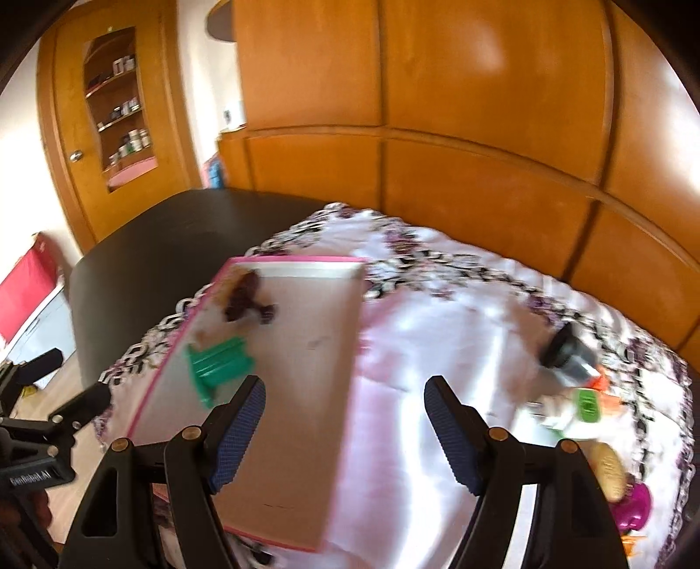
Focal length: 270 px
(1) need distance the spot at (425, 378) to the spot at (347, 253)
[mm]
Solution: 216 millimeters
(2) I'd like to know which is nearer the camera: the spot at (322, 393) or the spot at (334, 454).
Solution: The spot at (334, 454)
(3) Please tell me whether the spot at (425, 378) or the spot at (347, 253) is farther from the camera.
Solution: The spot at (347, 253)
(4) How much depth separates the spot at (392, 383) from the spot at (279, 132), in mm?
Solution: 287 millimeters
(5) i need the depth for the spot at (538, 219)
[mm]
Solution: 344 millimeters
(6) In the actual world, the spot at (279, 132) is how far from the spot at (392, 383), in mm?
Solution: 585 millimeters
